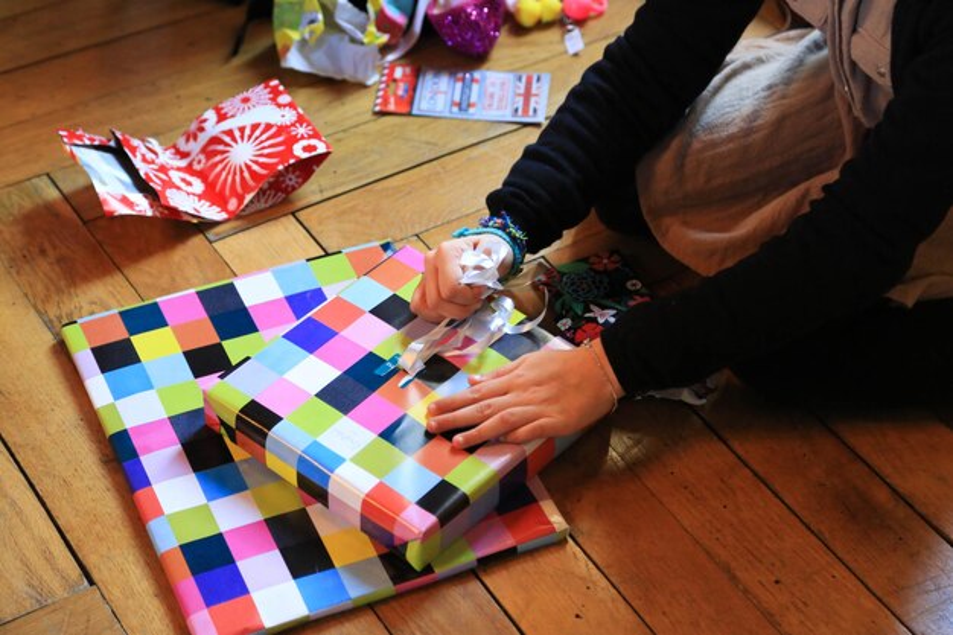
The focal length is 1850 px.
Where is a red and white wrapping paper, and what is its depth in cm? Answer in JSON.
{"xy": [206, 162], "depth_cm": 191.4}
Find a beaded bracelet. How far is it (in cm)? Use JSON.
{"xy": [503, 233], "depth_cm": 170.2}
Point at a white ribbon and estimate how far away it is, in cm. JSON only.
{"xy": [477, 322], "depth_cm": 165.9}
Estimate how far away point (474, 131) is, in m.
2.000
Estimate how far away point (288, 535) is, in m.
1.563
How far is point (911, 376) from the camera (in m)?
1.680
